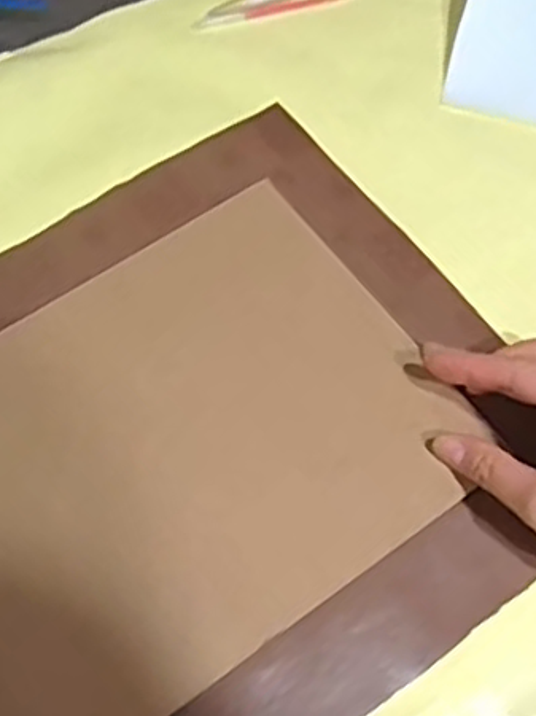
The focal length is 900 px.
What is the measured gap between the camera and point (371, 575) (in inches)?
16.72

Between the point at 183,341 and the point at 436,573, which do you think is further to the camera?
the point at 183,341

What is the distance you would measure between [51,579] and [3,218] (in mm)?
210

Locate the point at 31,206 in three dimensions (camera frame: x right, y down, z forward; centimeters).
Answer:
(-13.5, -8.6, 50.5)

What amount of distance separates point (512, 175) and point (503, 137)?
0.082 ft

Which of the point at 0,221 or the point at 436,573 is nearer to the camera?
the point at 436,573

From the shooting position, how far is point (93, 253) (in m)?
0.499

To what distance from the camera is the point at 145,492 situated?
426 millimetres

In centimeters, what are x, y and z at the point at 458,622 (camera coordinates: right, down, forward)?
(8.9, 12.4, 42.3)

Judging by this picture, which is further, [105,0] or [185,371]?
[105,0]

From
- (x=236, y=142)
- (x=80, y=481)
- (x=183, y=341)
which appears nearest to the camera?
(x=80, y=481)

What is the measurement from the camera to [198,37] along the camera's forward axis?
57.1cm

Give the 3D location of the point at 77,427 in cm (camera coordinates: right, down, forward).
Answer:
(-9.5, 3.4, 44.0)

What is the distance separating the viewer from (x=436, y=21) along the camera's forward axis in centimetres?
58.5

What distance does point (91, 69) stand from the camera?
0.551 meters

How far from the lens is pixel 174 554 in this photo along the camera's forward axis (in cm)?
41.7

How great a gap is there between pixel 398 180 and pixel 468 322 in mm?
104

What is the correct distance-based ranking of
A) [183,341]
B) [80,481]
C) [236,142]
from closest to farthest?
[80,481], [183,341], [236,142]

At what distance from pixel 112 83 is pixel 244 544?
29.7 cm

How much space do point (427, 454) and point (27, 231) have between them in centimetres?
24.9

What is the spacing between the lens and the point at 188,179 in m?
0.528

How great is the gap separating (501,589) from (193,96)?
0.334m

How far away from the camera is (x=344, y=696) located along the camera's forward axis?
403mm
